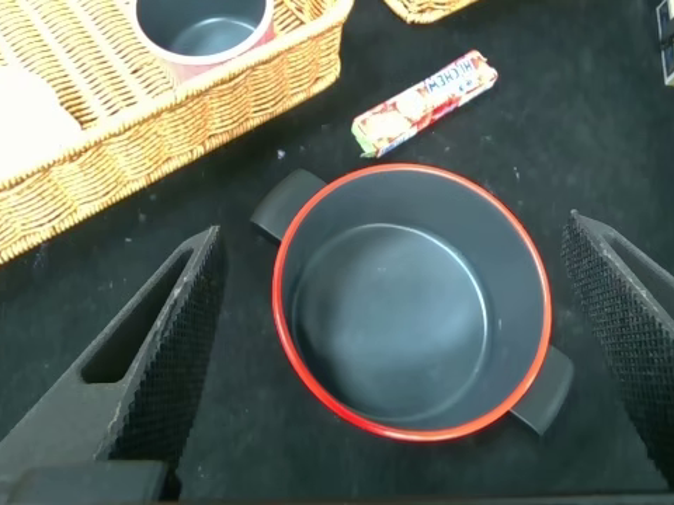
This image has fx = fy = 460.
Taking depth into account, the pot located at <412, 303> and the point at <204, 316> are 8 inches apart.
The range from the camera to the pot located at <412, 303> is 12 inches.
In the depth comparison of the point at <427, 379> and the point at <454, 132>, the closer one is the point at <427, 379>.
From where the picture was taken, the point at <146, 80> is about 13 inches away.
In the depth comparison of the point at <63, 298> and the point at <204, 316>, the closer one is the point at <204, 316>.
Relative to the camera, the point at <559, 415> sits at a depth of 11 inches.
The point at <559, 415> lies at a distance from the point at <63, 298> of about 12 inches.
The photo places the point at <611, 456> at a depth of 11 inches.
